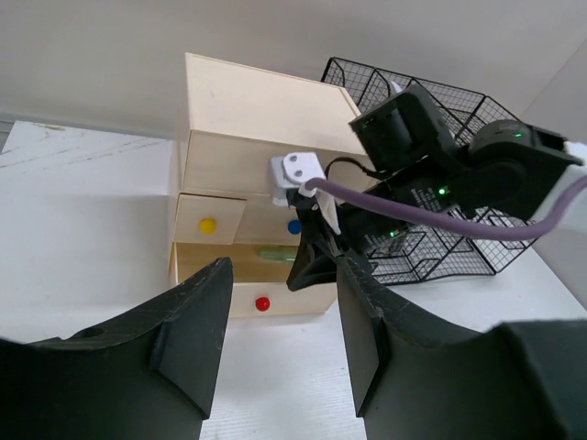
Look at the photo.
Is the yellow knob at (208, 225) less than 32 in from the camera? Yes or no? Answer: yes
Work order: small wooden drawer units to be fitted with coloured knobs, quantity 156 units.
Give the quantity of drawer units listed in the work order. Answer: 156 units
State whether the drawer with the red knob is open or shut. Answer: It is open
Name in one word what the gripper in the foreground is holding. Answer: Nothing
Estimate the distance from the camera to point (71, 118). Round it. Answer: Roughly 26 in.
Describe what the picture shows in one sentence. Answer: A black robot arm with a purple cable reaches in front of a small pale wooden cabinet with coloured knobs, with a black wire rack behind it and a gripper's dark fingers in the foreground.
